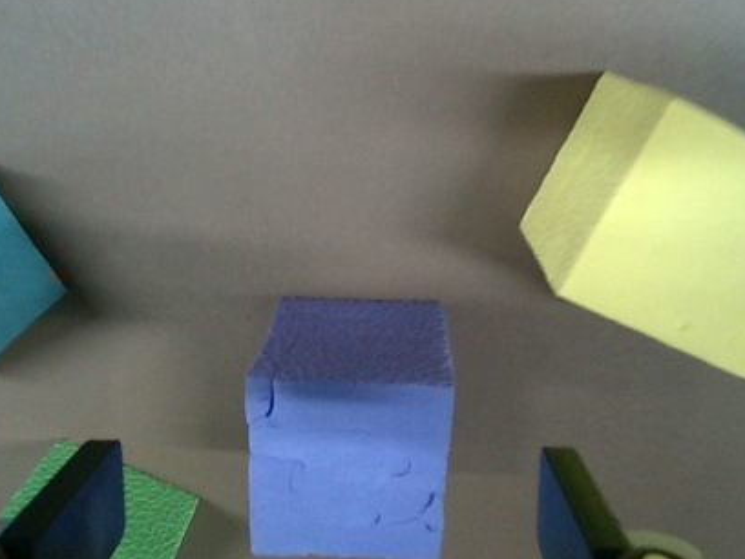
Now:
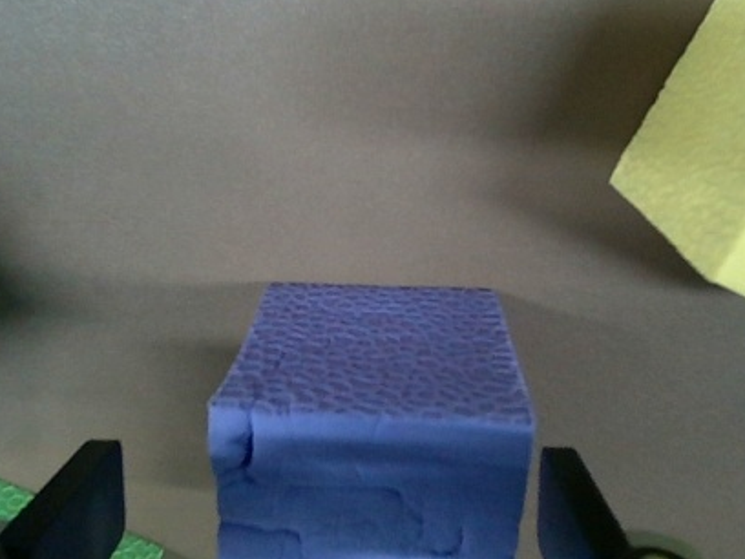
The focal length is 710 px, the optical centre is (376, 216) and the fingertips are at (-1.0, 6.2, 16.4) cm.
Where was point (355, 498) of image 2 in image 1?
[340, 437]
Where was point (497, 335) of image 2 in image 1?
[439, 332]
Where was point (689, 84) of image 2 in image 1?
[566, 162]
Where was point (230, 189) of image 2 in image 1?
[254, 231]
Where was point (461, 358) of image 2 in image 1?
[412, 347]
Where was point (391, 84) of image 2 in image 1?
[367, 161]
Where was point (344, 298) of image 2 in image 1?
[334, 308]
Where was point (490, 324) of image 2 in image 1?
[435, 325]
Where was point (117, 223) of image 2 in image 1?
[172, 255]
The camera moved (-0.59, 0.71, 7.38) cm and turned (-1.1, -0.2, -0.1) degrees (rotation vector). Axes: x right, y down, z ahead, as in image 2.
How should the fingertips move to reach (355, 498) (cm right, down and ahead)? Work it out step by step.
Same point in image 1: (340, 437)
Lens distortion: small
Without the rotation = (340, 437) rotated by (1.1, 0.2, 0.1) degrees = (342, 422)
Parallax in y = 422 − 498 = -76 px
Pixels from centre = 422 − 216 = 206 px
Depth = (focal length × move down − pixels from centre × move ahead) / parallax = (710 × 0.71 − 206 × 7.38) / (-76) = (504.1 − 1520.28) / (-76) = -1016.18 / (-76) = 13.4 cm
Right of the camera = (x − centre x) × depth / focal length = (355 − 376) × 13.4 / 710 = -0.4 cm
Down from the camera = (y − centre y) × depth / focal length = (498 − 216) × 13.4 / 710 = 5.3 cm
Offset = (right, down, depth) − fingertips = (-0.4, 5.3, 13.4) − (-1.0, 6.2, 16.4) = (0.6, -0.9, -3.0) cm
Between the fingers? maybe
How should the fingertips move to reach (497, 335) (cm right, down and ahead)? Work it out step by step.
Same point in image 1: (439, 332)
Lens distortion: small
Without the rotation = (439, 332) rotated by (1.1, 0.2, 0.1) degrees = (441, 318)
Parallax in x = 441 − 497 = -56 px
Pixels from centre = 441 − 376 = 65 px
Depth = (focal length × move right − pixels from centre × move ahead) / parallax = (710 × (-0.59) − 65 × 7.38) / (-56) = (-418.9 − 479.7) / (-56) = -898.6 / (-56) = 16.0 cm
Right of the camera = (x − centre x) × depth / focal length = (497 − 376) × 16.0 / 710 = 2.7 cm
Down from the camera = (y − centre y) × depth / focal length = (335 − 216) × 16.0 / 710 = 2.7 cm
Offset = (right, down, depth) − fingertips = (2.7, 2.7, 16.0) − (-1.0, 6.2, 16.4) = (3.7, -3.5, -0.4) cm
Between the fingers? no
